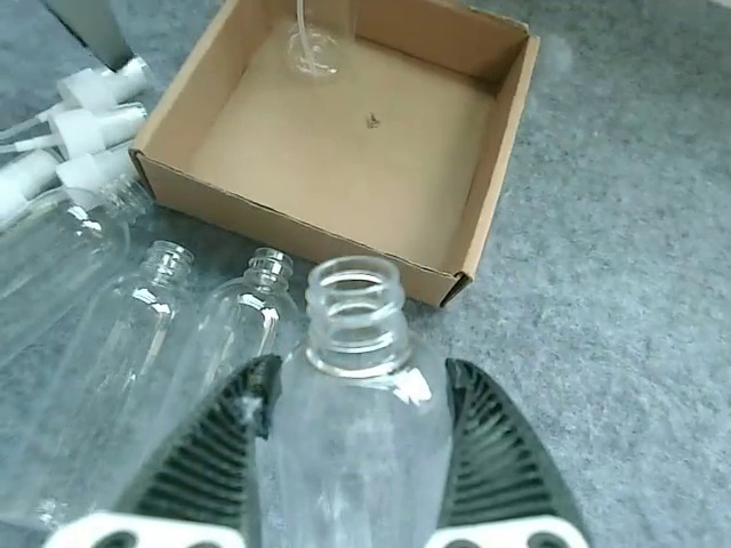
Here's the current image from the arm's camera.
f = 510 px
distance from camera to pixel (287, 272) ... 8.8 inches
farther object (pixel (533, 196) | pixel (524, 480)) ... pixel (533, 196)
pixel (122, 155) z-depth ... 9.6 inches
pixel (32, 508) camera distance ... 7.7 inches
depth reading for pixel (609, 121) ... 12.4 inches
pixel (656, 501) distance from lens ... 9.0 inches
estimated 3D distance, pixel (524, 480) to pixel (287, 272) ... 6.2 inches
